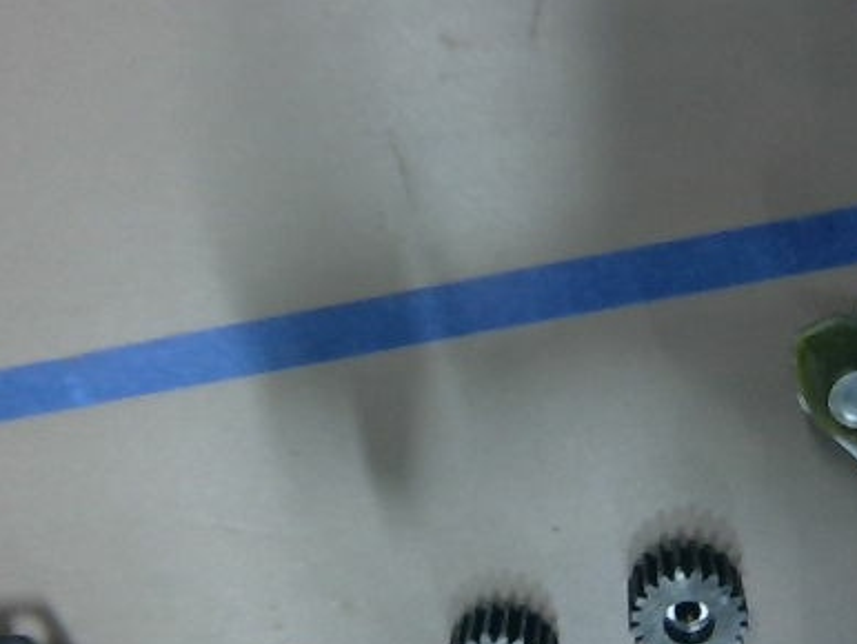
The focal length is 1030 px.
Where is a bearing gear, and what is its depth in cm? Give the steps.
Location: (687, 587)
Edge pixels: (629, 605), (747, 605)
Size in pixels = 747 - 629 = 118 px
Real size ≈ 2.1 cm
Depth = focal length × real size / size in pixels = 1030 × 2.1 / 118 = 18.3 cm
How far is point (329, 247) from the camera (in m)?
0.18
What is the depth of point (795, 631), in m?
0.20
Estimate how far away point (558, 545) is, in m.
0.19
